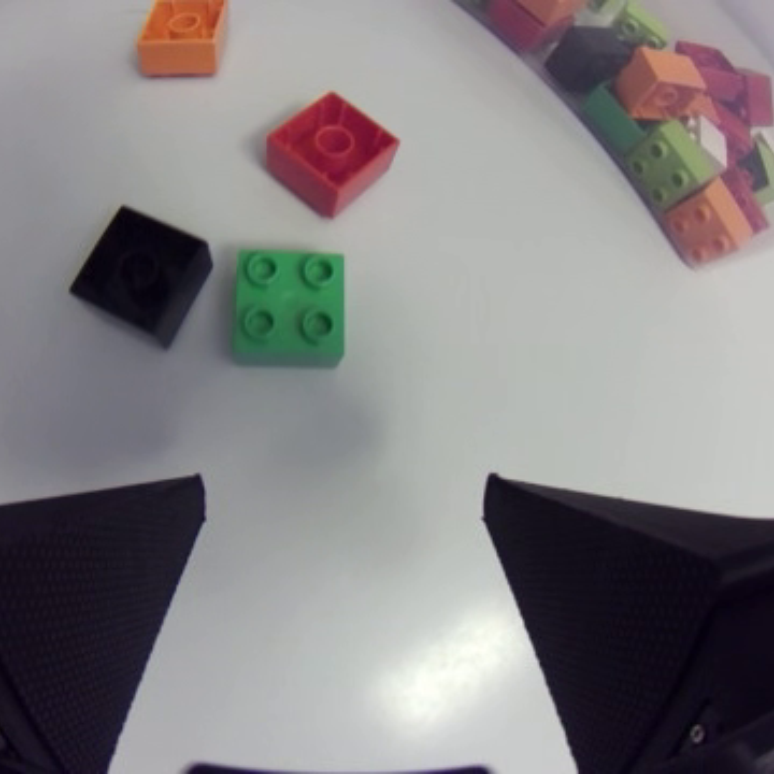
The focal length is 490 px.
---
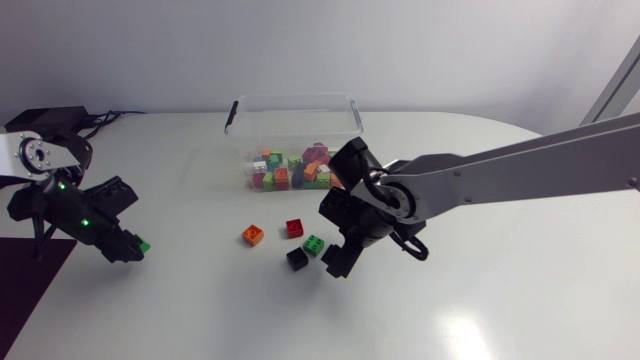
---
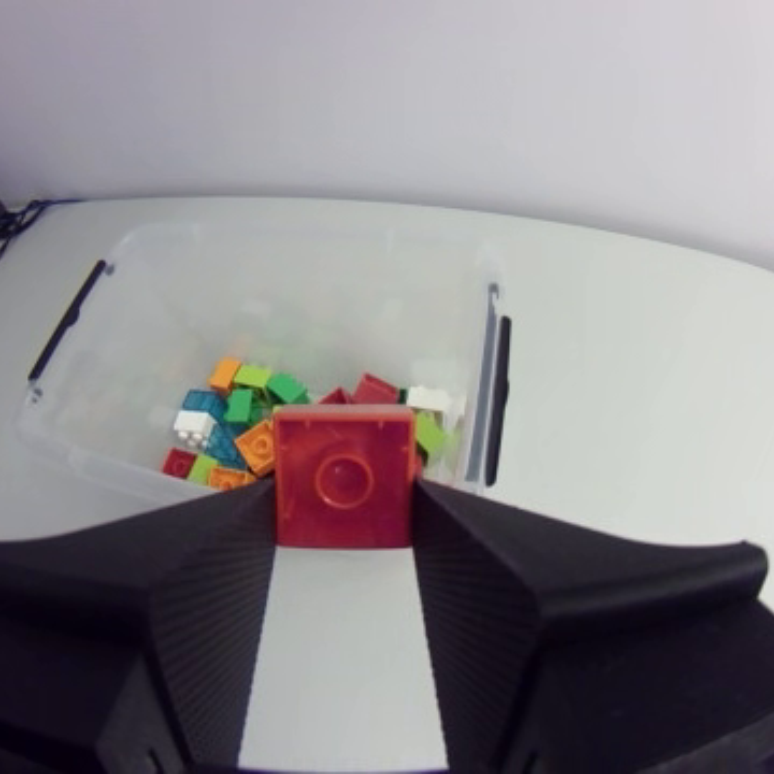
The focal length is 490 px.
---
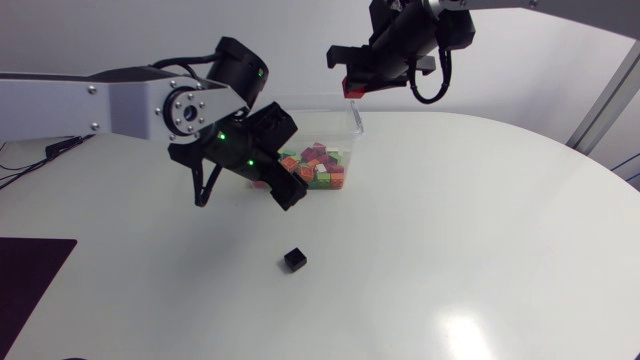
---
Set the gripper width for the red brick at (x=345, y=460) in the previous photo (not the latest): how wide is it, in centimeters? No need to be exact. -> 3 cm.
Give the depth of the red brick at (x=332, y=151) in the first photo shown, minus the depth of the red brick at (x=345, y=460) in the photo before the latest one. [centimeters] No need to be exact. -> 5 cm.
